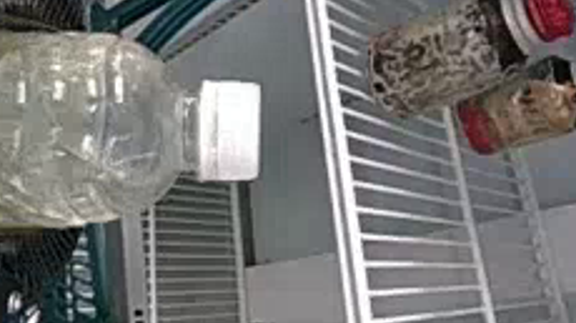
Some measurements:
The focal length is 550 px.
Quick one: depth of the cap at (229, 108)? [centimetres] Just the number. 15.9
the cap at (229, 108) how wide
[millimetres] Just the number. 18
